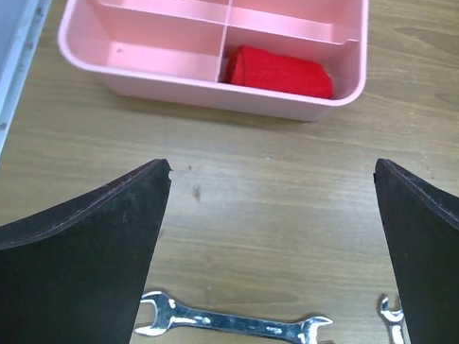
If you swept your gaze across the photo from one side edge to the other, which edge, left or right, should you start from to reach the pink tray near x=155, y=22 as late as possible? Right.
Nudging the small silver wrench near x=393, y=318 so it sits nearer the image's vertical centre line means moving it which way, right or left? Left.
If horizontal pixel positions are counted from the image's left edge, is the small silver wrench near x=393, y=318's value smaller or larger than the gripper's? Larger.
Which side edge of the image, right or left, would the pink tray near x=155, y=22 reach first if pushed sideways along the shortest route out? Left.
